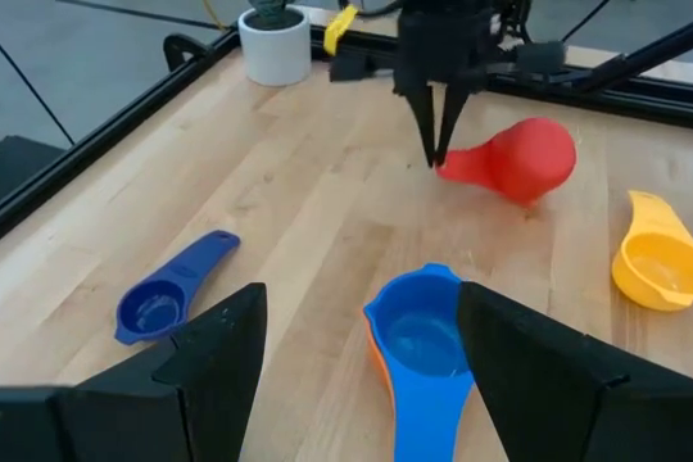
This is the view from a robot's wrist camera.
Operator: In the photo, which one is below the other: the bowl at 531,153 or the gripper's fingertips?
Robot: The gripper's fingertips
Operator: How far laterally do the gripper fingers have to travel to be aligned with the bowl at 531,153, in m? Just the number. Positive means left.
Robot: -0.169
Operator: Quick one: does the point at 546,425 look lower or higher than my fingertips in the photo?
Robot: Lower
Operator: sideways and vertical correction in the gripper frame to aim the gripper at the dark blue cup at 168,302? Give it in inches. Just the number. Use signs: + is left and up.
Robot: +5.5, -4.4
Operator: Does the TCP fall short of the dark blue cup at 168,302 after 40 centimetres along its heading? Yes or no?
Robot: No
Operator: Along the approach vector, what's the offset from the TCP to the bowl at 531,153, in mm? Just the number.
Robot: 268
